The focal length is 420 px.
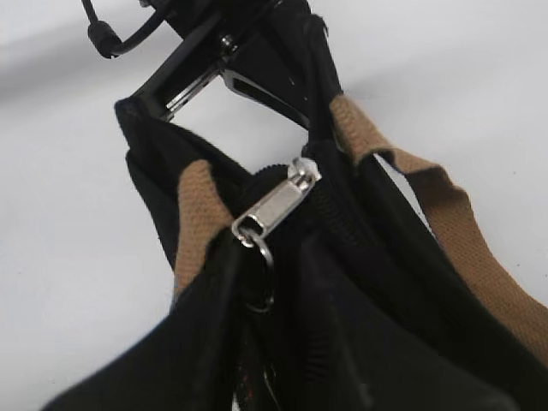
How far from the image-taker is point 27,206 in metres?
0.360

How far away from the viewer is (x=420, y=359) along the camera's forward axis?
6.7 cm

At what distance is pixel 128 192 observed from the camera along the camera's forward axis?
0.350m

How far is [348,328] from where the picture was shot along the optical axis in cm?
7.7

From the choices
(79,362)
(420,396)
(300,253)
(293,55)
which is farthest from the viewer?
(79,362)

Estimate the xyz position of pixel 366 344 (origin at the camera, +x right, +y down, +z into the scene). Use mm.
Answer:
(15, 26, 72)

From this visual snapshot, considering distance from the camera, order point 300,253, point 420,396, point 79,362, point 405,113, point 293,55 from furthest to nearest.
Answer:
point 405,113 > point 79,362 > point 293,55 > point 300,253 > point 420,396

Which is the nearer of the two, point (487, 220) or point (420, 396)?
point (420, 396)

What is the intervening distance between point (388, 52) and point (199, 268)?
1.064 ft

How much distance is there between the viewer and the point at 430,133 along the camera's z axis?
0.338m

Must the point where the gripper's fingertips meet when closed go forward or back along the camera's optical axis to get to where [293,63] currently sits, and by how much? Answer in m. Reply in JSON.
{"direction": "forward", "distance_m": 0.091}

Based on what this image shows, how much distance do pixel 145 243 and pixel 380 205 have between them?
23.8 centimetres

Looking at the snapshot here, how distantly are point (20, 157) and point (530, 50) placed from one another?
453 millimetres

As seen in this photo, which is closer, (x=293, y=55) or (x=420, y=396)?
(x=420, y=396)

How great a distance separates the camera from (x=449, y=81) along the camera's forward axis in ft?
1.163

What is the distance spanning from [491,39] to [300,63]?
24.0 cm

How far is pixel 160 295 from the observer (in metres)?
0.306

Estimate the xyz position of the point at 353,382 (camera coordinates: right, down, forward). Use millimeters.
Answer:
(11, 28, 61)

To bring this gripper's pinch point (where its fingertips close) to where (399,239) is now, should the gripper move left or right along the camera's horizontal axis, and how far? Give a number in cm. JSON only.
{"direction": "right", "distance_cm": 3.9}

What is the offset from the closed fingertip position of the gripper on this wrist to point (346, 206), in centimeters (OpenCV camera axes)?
(2.3, -2.0, 0.7)

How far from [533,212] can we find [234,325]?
270 millimetres

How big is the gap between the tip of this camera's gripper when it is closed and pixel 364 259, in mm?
27

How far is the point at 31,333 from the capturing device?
1.023ft

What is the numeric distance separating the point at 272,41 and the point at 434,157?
177 millimetres

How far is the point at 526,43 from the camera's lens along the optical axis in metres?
0.357

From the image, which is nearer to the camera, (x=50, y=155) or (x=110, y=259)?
(x=110, y=259)

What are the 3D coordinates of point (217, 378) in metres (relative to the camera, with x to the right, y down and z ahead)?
(-0.010, 0.032, 0.072)
